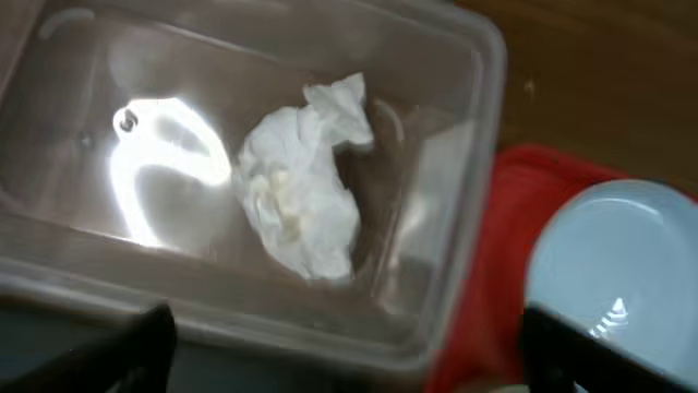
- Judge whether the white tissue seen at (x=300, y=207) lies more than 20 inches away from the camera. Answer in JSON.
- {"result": false}
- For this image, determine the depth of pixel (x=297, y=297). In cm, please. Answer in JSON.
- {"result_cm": 25}
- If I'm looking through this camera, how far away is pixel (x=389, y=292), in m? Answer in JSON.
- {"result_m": 0.25}
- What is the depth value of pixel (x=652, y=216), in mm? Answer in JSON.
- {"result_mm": 276}
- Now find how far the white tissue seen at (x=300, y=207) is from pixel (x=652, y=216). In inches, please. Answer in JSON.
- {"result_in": 11}
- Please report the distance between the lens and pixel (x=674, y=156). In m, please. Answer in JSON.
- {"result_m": 0.30}
